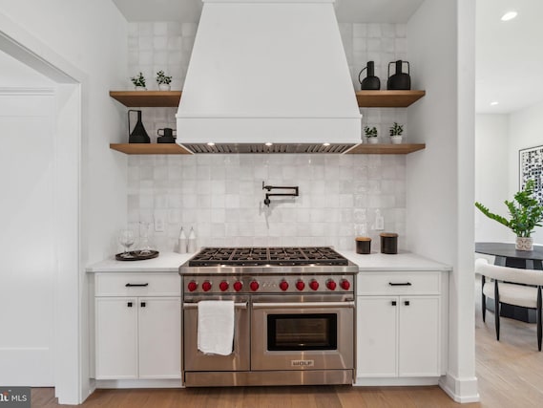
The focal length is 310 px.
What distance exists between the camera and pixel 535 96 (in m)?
5.08

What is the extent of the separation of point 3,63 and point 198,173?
162cm

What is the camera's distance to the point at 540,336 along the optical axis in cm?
291

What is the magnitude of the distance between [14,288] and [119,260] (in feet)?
2.52

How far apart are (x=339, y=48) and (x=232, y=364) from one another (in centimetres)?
252

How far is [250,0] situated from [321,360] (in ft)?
9.20

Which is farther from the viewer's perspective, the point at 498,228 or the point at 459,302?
the point at 498,228

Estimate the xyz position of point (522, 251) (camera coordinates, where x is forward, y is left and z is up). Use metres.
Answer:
(3.44, -2.79, -0.53)

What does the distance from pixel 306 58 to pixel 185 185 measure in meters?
1.55

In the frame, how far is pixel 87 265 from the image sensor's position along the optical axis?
2245mm

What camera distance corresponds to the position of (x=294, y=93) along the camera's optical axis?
2.34 metres

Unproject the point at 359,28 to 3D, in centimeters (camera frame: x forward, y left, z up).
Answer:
(299, -85, 170)

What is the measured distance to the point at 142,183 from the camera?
9.62ft

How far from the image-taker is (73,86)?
84.9 inches

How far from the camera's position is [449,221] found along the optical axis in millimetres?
2315

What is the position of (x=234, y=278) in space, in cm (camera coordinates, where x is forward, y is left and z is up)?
(225, 27, -55)

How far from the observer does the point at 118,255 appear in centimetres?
249

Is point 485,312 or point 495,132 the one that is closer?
point 485,312

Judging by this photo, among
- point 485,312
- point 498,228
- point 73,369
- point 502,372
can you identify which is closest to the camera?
point 73,369

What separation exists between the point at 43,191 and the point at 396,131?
2.98 meters

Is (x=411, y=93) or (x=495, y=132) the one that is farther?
(x=495, y=132)

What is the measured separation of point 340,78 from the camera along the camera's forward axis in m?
2.36

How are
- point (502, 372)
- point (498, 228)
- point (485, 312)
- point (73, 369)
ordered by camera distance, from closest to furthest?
1. point (73, 369)
2. point (502, 372)
3. point (485, 312)
4. point (498, 228)
